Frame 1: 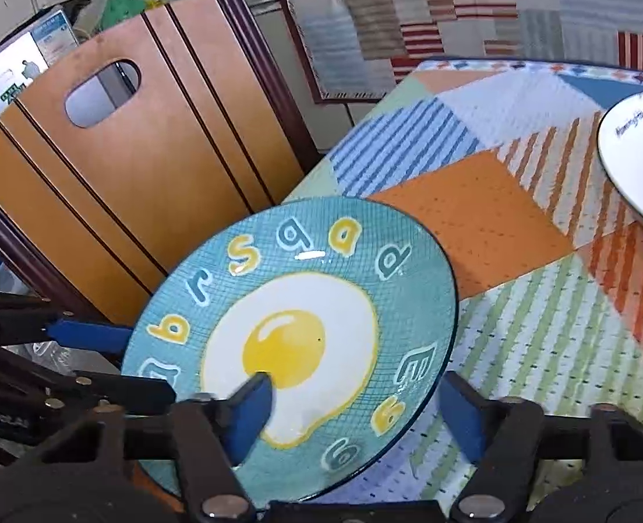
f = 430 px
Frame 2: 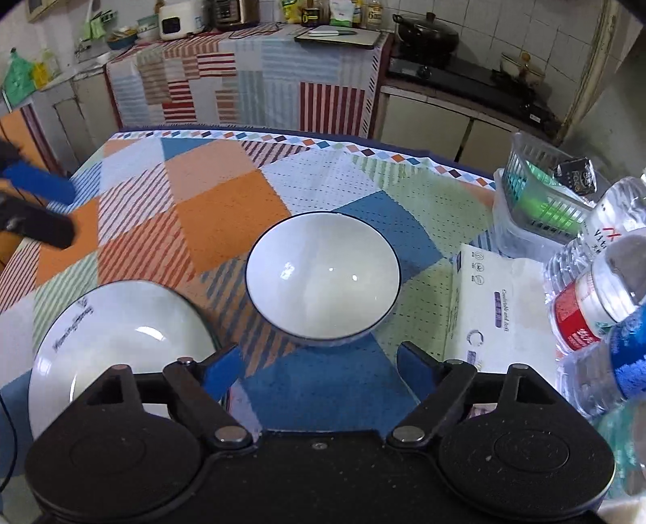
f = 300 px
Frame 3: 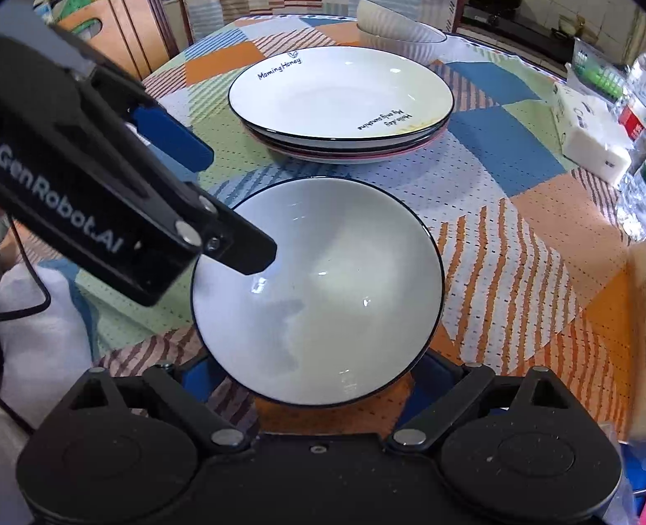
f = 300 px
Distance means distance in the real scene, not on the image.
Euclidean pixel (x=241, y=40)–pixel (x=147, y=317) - 52.3cm
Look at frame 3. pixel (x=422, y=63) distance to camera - 31.6cm
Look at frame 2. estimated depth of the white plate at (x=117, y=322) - 23.1cm
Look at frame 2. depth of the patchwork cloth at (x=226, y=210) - 34.4cm
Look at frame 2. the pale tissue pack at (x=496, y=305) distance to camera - 21.6cm
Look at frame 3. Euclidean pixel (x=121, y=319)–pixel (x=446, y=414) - 21.1cm
